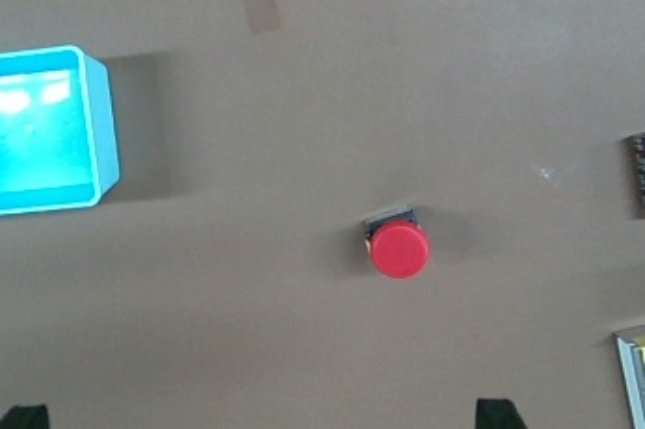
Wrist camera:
* **the red button at (400,249) observed depth:** 48 centimeters.
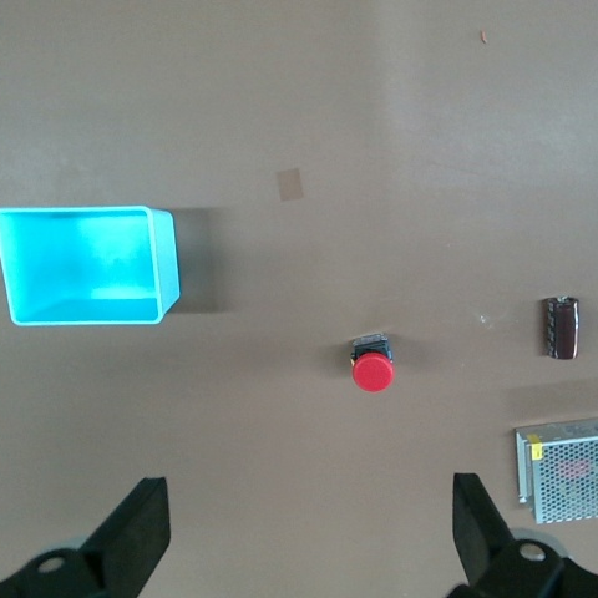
* **the red button at (374,373) observed depth:** 45 centimeters.
